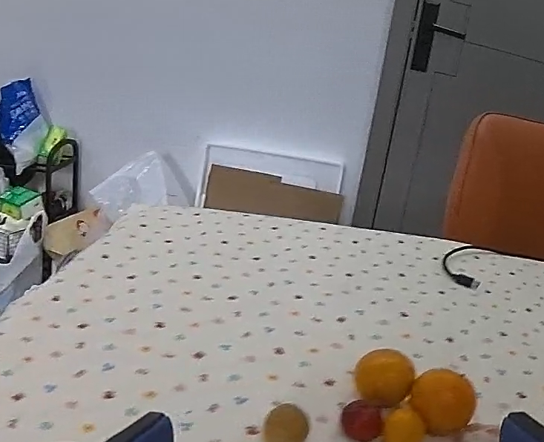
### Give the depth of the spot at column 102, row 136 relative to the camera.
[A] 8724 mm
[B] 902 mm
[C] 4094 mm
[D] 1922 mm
D

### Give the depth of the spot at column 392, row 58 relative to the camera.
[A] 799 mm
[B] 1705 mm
B

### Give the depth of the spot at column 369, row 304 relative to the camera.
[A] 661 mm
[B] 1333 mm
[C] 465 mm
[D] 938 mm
C

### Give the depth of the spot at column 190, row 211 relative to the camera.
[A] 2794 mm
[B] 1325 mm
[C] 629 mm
C

